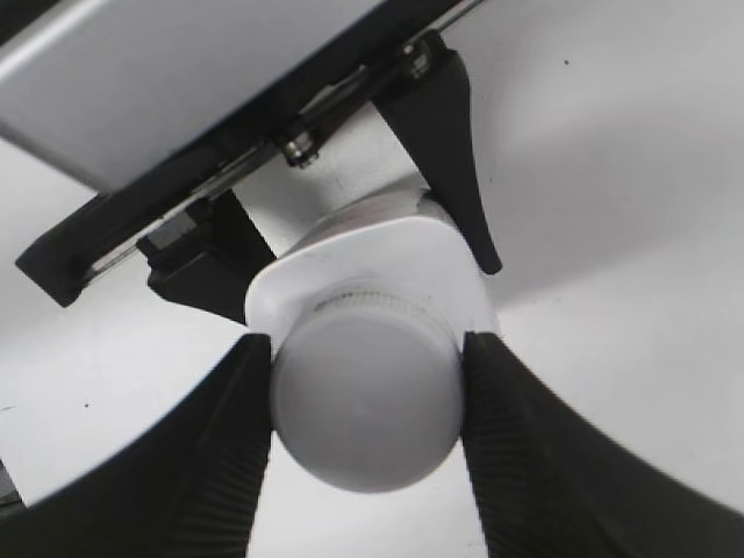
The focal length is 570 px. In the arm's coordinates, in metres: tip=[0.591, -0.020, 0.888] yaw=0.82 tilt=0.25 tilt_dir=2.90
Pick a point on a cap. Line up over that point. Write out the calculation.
Cap: pixel (366, 408)
Spot straight below the gripper: (369, 377)
Gap right in the image ~ 0.002 m
Gap up in the image ~ 0.005 m (measured parallel to the ground, though from here the point appears below the landing spot)
Image right, in the arm's axes = (cos(yaw), sin(yaw)) = (cos(0.82), sin(0.82)) = (0.682, 0.731)
Image up, in the arm's axes = (-sin(yaw), cos(yaw)) = (-0.731, 0.682)
Move = gap right * image right + gap up * image up = 0.002 * (0.682, 0.731) + 0.005 * (-0.731, 0.682) = (-0.002, 0.005) m
Target = tip + move = (0.591, -0.020) + (-0.002, 0.005) = (0.589, -0.015) m
Length of the move = sqrt((-0.002)**2 + 0.005**2) = 0.005 m
Lined up before moving (within 0.02 m)? 0.005 < 0.02, so yes
